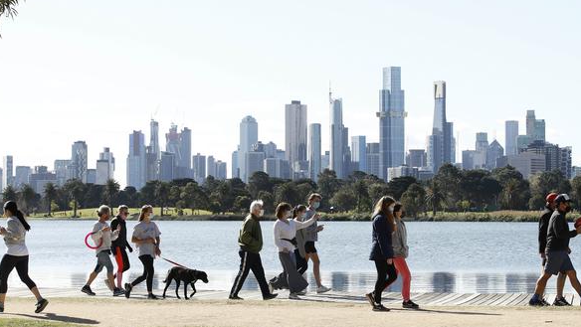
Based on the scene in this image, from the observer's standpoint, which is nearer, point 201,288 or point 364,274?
point 201,288

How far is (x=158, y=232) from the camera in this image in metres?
24.2

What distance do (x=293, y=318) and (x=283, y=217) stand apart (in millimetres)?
4479

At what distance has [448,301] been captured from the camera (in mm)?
23065

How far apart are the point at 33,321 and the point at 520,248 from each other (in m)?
52.8

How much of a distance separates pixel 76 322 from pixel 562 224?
892 cm

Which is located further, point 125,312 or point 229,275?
point 229,275

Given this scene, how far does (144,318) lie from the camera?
770 inches

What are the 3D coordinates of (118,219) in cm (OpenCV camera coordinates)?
(-373, 121, 2518)

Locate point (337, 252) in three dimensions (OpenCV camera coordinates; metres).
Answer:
(2.50, 4.74, 61.30)

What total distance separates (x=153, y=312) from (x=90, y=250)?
4855 cm

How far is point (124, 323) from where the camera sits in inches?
741

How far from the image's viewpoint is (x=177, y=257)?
57.0 meters

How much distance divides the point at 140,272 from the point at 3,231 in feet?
60.8

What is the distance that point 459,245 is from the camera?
246ft

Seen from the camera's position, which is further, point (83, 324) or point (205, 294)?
point (205, 294)

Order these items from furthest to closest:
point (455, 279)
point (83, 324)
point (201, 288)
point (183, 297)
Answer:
point (455, 279) > point (201, 288) > point (183, 297) > point (83, 324)

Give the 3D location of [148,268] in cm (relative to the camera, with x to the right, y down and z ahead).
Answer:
(-295, 220, 2413)

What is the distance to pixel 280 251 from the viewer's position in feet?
78.6

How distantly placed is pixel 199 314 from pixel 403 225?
14.6ft

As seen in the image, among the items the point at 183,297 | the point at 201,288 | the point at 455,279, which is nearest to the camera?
the point at 183,297

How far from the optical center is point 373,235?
824 inches

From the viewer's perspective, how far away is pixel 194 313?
20.4m
